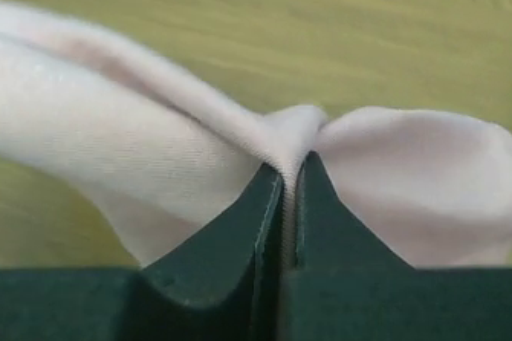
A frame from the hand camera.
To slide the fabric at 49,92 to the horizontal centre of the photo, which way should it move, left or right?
Right.
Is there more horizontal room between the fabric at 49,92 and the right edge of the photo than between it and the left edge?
Yes.
